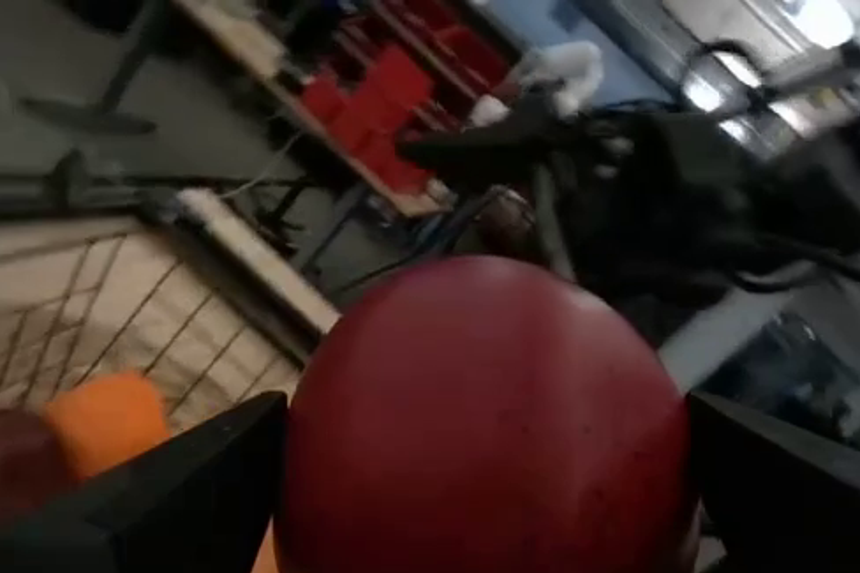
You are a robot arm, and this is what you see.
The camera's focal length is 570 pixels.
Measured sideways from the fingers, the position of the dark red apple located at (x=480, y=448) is 4 mm left.
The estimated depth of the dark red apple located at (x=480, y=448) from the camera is 81 mm.
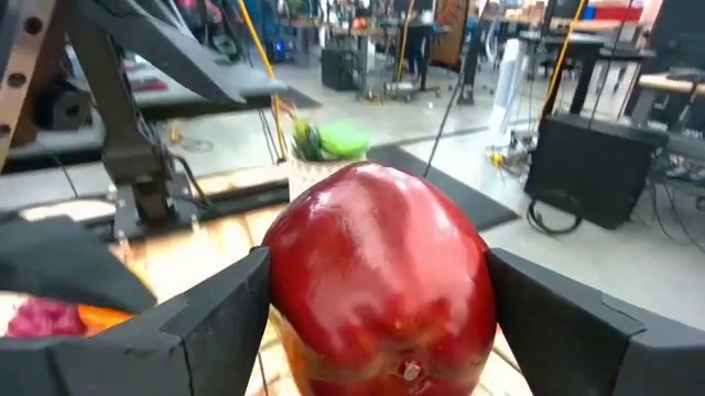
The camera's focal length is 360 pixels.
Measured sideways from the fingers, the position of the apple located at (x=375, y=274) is 4 mm left.
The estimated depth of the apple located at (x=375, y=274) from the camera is 89 mm.
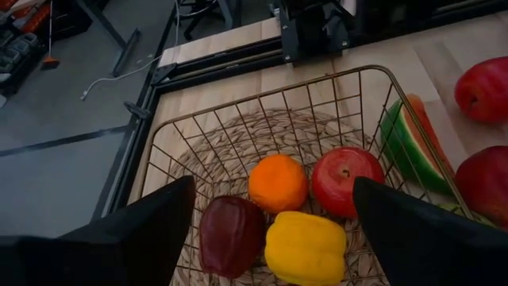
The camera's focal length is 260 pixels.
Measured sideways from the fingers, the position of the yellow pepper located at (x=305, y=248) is 38 mm right.
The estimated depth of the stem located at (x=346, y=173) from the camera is 273 mm.
